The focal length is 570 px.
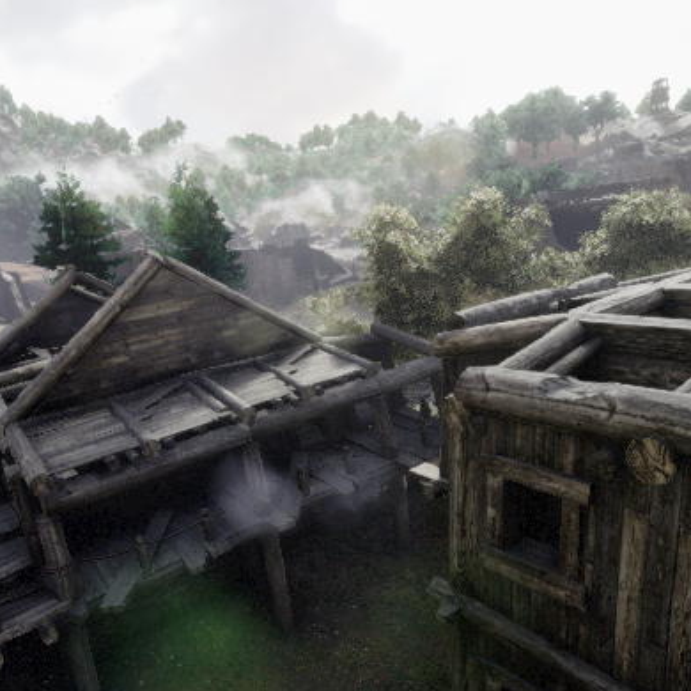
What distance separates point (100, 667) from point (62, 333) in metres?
16.7

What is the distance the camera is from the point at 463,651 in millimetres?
7274

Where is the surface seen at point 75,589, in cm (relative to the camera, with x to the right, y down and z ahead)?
(-536, 483, 1038)

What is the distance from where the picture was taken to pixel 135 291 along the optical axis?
13.3 meters

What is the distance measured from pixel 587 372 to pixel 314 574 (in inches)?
405

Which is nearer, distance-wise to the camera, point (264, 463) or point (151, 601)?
point (151, 601)

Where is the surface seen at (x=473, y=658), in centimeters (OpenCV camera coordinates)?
(164, 407, 716)

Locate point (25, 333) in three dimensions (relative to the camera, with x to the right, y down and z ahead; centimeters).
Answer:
(-1186, -38, 2010)

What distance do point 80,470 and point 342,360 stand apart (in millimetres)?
9330

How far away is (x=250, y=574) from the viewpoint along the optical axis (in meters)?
14.9

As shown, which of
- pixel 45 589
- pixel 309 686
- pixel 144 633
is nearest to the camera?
pixel 45 589

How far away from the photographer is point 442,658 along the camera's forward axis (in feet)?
41.7

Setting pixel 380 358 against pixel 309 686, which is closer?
pixel 309 686

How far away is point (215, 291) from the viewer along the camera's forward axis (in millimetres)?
14645

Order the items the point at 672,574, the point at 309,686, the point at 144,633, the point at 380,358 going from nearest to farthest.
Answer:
the point at 672,574 → the point at 309,686 → the point at 144,633 → the point at 380,358

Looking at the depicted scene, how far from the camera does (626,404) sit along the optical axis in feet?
16.8

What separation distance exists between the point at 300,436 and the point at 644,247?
16.2 metres

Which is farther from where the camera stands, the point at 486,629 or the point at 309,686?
the point at 309,686

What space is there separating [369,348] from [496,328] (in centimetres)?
1018

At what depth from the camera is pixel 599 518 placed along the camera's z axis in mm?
5526

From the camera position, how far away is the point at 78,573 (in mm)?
11339

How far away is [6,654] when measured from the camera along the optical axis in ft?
41.1

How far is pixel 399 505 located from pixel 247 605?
4966 mm
